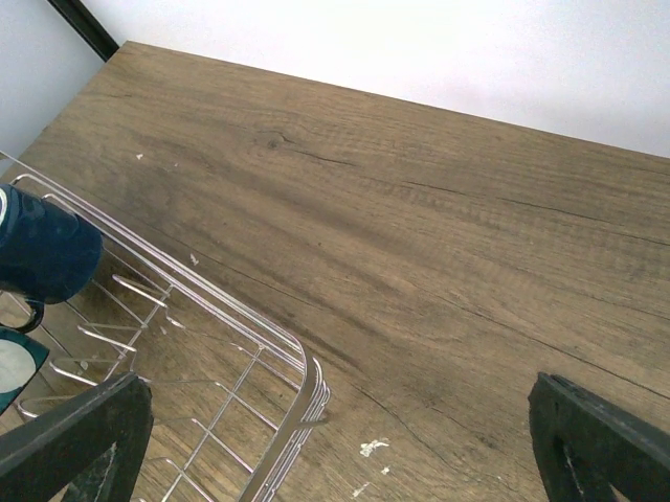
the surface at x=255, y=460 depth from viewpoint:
29.2 cm.
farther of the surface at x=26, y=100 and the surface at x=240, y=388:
The surface at x=26, y=100.
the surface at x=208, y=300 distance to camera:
36.5 cm.
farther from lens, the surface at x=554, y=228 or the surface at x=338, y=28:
The surface at x=338, y=28.
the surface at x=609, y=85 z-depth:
28.0 cm.
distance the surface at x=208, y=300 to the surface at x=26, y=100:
50.8 cm.
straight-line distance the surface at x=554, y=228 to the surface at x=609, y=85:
10.4 cm.
